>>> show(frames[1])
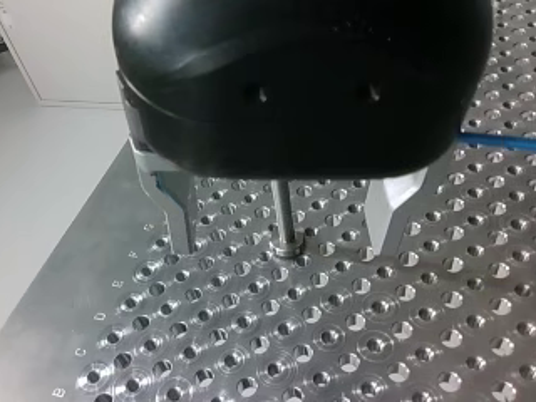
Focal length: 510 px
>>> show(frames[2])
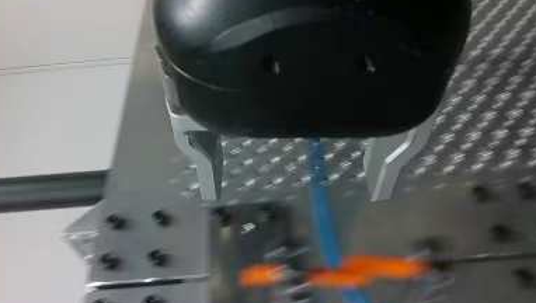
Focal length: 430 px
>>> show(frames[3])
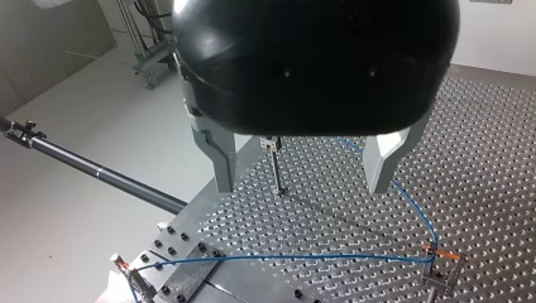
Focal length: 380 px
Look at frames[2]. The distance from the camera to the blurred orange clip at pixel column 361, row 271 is 25.1 centimetres.
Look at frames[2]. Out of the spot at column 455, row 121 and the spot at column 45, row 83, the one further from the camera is the spot at column 45, row 83.
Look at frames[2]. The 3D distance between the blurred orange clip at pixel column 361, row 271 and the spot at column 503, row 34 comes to 28.8 centimetres.
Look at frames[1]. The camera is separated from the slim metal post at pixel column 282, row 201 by 24.1 centimetres.
